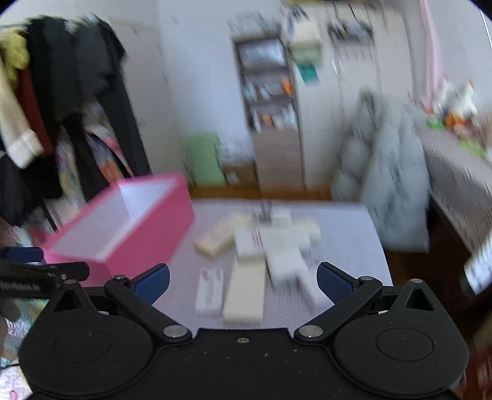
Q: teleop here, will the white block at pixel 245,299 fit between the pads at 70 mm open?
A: Yes.
